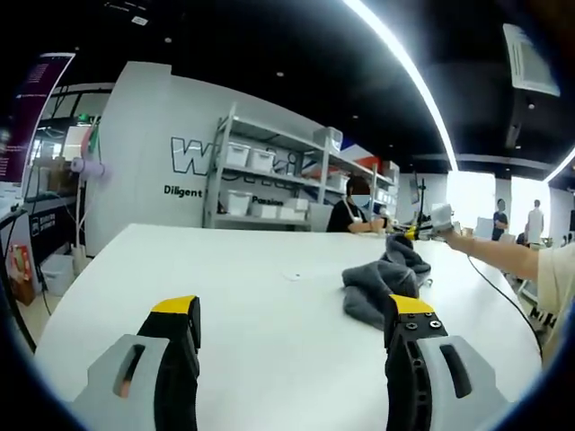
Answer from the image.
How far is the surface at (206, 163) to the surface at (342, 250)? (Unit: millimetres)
2197 mm

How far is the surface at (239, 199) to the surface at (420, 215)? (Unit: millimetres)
2232 mm

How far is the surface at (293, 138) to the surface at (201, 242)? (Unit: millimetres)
2194 mm

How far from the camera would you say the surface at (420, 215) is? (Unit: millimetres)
1949 mm

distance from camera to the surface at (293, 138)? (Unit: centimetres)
244.5 cm

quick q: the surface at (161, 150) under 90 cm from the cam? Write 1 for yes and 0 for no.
0

